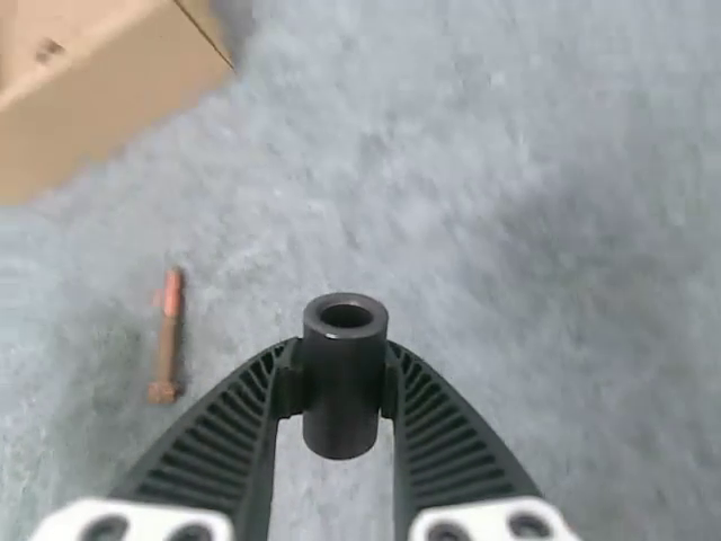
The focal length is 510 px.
[INFO] point <524, 521> distance from viewpoint: 7.5 cm.
[INFO] the dark sleeve located at <344, 377> distance from viewpoint: 11.5 cm.
[INFO] point <454, 106> distance from viewpoint: 27.6 cm.
[INFO] point <523, 188> distance from viewpoint: 25.5 cm.
[INFO] point <227, 417> distance from viewpoint: 9.8 cm.
